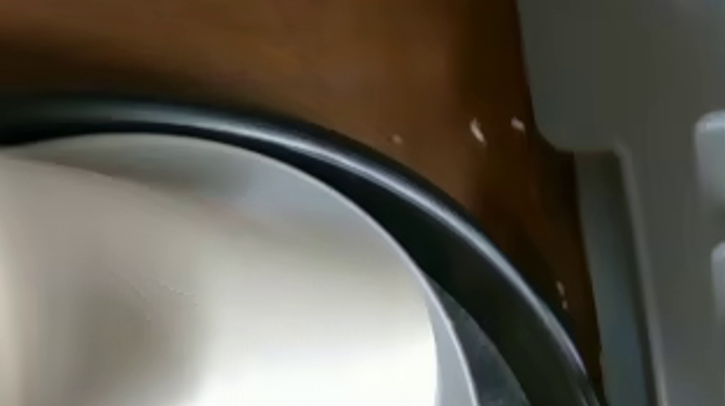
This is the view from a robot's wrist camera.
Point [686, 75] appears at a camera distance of 9.1 in.
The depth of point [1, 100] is 5.9 in.
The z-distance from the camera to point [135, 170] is 6.4 in.
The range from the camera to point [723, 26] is 8.7 in.
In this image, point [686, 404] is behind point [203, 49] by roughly 1.9 in.
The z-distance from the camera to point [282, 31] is 8.4 in.
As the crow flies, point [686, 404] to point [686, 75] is 4.3 in.
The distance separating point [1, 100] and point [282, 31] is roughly 3.3 in.
